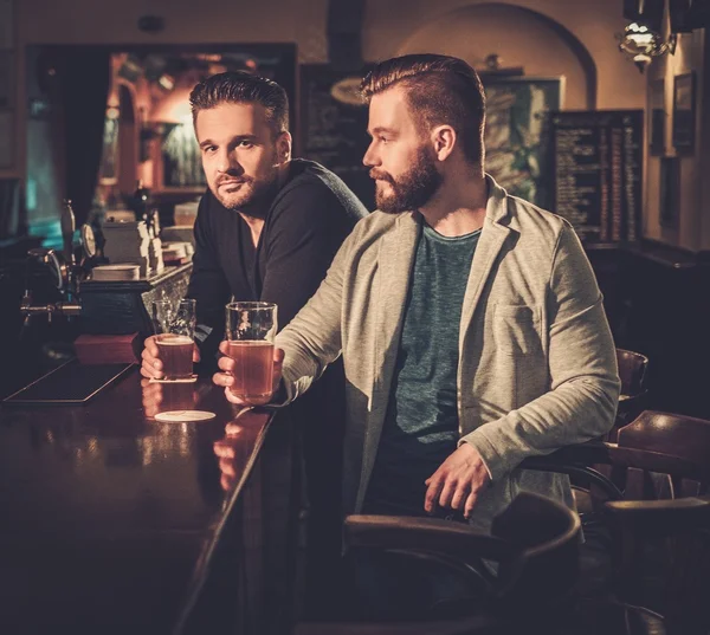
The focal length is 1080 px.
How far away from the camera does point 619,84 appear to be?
828 centimetres

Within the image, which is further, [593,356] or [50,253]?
[50,253]

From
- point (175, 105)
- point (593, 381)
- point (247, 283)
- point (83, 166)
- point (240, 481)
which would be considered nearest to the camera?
point (240, 481)

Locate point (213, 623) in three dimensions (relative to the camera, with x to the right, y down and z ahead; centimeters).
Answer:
(-36, 78, 274)

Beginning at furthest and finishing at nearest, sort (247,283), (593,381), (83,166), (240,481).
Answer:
(83,166)
(247,283)
(593,381)
(240,481)

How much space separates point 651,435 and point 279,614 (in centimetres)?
138

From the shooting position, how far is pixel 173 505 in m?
1.66

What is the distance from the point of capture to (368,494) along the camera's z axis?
238 cm

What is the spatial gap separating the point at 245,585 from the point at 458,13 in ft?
21.0

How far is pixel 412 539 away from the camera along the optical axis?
1.68 meters

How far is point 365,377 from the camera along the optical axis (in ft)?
7.86

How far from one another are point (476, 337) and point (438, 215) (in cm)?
30

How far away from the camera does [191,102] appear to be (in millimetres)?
2857

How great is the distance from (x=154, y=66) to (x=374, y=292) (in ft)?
38.5

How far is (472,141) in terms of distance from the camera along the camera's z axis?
237 cm

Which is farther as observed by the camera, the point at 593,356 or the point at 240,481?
the point at 593,356

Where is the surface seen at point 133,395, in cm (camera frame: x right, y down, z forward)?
(-53, 19, 260)

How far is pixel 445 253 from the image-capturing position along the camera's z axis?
2.40 m

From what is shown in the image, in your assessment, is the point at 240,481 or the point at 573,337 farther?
the point at 573,337

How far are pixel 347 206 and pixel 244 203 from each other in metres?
0.32

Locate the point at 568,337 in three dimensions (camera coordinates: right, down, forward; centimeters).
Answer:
(44, 4, 222)

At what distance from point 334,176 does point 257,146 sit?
1.10 ft

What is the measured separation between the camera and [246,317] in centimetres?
228
